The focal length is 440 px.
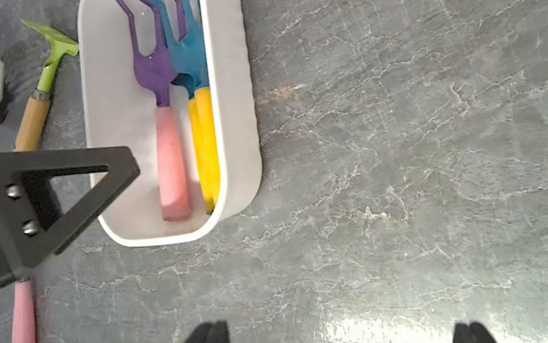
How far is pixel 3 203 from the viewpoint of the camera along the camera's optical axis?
0.856 ft

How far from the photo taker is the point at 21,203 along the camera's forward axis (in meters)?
0.267

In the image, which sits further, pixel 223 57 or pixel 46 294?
pixel 46 294

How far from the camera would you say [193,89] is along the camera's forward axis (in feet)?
1.386

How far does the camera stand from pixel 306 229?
0.381 metres

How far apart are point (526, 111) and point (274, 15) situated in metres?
0.223

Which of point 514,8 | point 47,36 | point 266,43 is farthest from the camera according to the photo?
point 47,36

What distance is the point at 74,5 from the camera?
21.59 inches

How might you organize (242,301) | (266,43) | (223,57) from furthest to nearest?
1. (242,301)
2. (266,43)
3. (223,57)

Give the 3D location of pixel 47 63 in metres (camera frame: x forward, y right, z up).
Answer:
(0.564, -0.273, 0.128)

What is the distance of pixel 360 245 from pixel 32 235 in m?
0.219

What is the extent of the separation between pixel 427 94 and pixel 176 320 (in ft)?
1.071

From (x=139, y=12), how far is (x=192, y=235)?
0.230m

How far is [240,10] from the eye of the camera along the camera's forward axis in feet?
1.306

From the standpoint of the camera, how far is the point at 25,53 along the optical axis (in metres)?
0.612

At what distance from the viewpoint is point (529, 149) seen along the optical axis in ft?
0.900

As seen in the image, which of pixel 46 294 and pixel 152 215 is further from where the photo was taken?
pixel 46 294

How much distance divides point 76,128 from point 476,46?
46.3 cm

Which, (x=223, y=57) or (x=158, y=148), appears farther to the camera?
(x=158, y=148)

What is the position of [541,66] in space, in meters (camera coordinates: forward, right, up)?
(0.264, 0.179, 0.065)

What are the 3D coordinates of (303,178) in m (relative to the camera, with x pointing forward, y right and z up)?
(0.379, 0.028, -0.004)

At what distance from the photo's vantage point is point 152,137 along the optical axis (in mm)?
477
